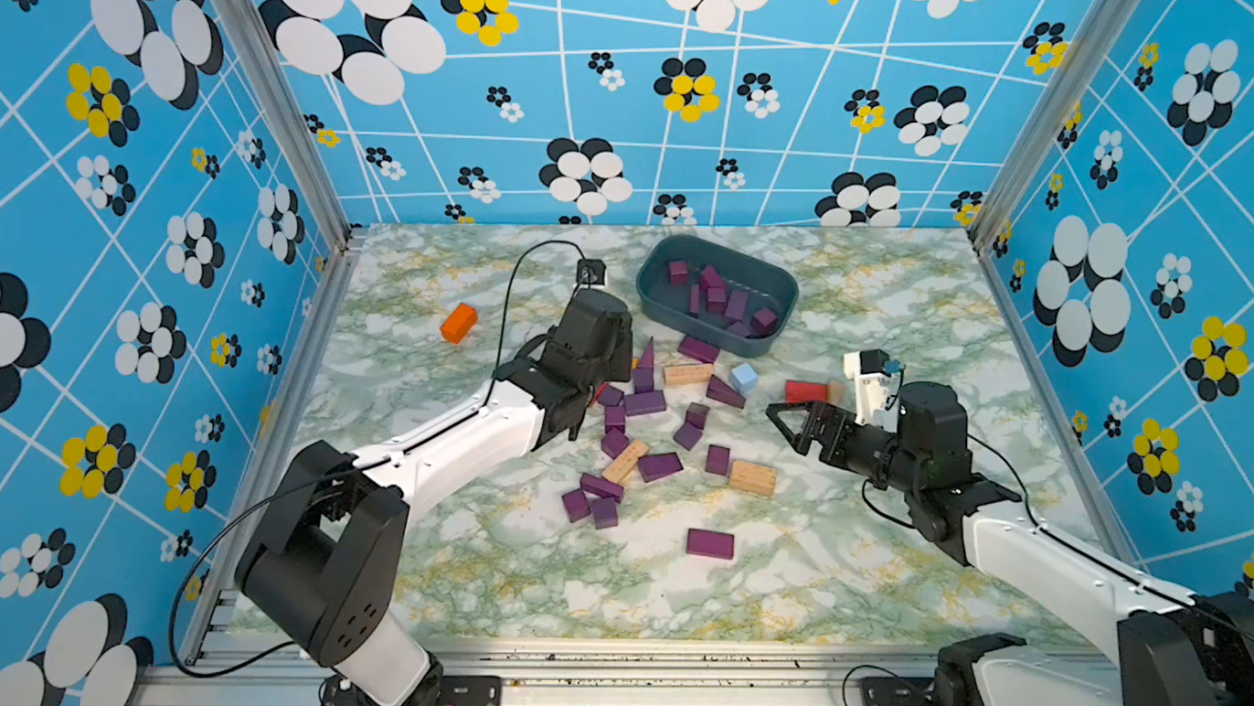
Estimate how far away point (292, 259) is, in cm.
112.7
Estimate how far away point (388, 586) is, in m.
0.478
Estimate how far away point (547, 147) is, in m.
1.142
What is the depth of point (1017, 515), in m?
0.602
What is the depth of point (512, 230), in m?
1.237
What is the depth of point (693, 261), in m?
1.153
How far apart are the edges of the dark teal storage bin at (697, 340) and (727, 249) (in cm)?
18.6
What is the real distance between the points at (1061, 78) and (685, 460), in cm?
79.4
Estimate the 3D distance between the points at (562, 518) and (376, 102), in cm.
69.9
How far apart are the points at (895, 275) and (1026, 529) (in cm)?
65.1
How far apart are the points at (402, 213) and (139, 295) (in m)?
0.520
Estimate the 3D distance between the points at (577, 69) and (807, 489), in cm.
69.7
